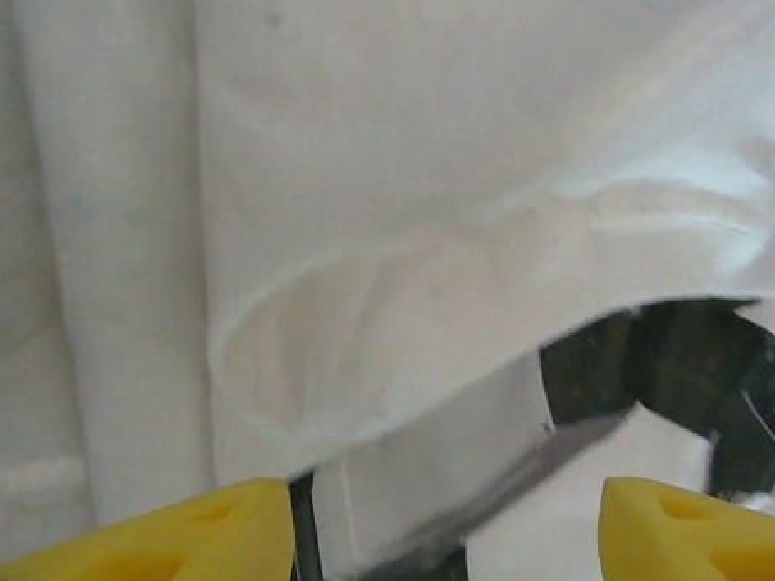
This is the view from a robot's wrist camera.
Question: how far is the fabric at (501, 93) in front of gripper along the direction its pointing
a) 9.4 cm
b) 18.2 cm
Answer: a

Question: To center the fabric at (501, 93) on the gripper's axis, what sideways and vertical motion is required?
a) 1.4 cm right and 3.9 cm down
b) 1.4 cm right and 3.9 cm up
Answer: b

